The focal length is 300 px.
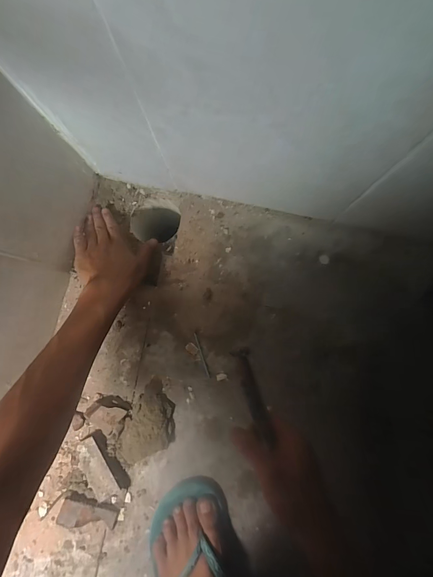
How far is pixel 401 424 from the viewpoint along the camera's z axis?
45.9 centimetres

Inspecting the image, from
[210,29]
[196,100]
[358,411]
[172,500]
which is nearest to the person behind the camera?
[210,29]

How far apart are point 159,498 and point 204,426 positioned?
123 mm

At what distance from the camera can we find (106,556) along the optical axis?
0.452m

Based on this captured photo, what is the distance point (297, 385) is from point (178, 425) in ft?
0.641

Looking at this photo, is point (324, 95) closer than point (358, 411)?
Yes

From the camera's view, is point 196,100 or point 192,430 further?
point 192,430

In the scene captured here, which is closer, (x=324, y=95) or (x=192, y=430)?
(x=324, y=95)

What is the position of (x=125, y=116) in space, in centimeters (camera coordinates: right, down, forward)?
(-9.6, -18.1, 32.1)

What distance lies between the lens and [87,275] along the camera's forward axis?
16.50 inches

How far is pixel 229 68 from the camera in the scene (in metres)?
0.219

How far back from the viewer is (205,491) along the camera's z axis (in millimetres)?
436

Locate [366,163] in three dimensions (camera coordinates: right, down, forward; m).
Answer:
(0.150, -0.126, 0.305)

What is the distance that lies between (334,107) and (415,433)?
0.452 metres

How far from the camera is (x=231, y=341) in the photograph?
470 mm

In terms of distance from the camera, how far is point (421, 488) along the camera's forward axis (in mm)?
433

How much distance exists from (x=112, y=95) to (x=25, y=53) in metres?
0.074

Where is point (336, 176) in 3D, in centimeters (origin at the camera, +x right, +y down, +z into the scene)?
(13.7, -12.7, 34.7)

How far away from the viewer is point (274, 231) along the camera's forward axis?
481 millimetres

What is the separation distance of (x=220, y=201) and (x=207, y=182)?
0.047 meters

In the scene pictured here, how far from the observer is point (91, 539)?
1.487 ft

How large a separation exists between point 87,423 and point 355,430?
0.420 meters

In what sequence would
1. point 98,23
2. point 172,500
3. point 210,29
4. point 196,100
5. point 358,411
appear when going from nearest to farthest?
point 210,29, point 98,23, point 196,100, point 172,500, point 358,411
